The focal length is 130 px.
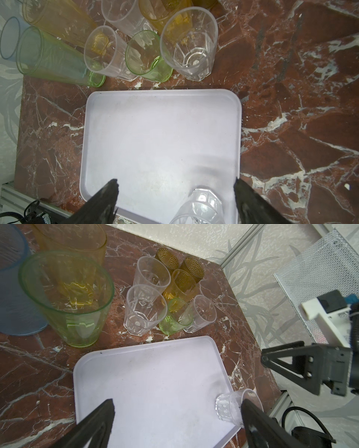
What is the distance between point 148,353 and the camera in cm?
30.5

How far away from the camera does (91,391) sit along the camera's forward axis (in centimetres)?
22.3

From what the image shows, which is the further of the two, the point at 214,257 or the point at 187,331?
the point at 214,257

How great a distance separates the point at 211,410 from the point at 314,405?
53.5cm

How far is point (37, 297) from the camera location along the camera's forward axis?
0.446ft

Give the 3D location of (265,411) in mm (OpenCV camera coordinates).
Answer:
(325, 266, 469)

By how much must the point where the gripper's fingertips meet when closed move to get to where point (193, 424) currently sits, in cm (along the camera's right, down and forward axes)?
(3.6, 15.0, 20.4)

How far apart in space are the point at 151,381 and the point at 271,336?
64.8 centimetres

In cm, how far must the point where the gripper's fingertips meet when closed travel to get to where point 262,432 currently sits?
5.4

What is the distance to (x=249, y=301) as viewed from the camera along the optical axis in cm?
70.2

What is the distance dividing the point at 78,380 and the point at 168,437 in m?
0.203

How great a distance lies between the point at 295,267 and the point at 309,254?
0.052 m

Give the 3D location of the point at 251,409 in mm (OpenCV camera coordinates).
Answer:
(49, 47, 85)

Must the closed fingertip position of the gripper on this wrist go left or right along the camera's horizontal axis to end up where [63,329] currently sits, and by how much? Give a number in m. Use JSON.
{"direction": "left", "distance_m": 0.147}

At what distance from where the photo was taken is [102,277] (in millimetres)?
172

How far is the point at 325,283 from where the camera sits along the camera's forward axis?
45.8cm

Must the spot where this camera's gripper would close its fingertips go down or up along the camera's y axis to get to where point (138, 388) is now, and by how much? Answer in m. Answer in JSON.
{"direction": "down", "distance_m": 0.054}

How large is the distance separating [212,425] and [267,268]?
0.701m

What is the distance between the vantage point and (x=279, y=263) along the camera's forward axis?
586mm

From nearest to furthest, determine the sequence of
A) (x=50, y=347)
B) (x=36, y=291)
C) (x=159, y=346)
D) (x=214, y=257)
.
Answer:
(x=36, y=291) → (x=50, y=347) → (x=159, y=346) → (x=214, y=257)

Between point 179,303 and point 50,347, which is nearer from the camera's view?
point 50,347

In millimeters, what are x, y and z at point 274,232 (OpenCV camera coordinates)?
(449, -452, 589)

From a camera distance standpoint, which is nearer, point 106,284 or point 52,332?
point 106,284

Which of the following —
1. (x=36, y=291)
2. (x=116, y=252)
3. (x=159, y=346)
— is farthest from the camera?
(x=116, y=252)

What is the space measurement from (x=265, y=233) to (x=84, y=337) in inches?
33.55

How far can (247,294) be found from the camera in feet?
2.320

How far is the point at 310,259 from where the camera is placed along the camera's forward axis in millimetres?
479
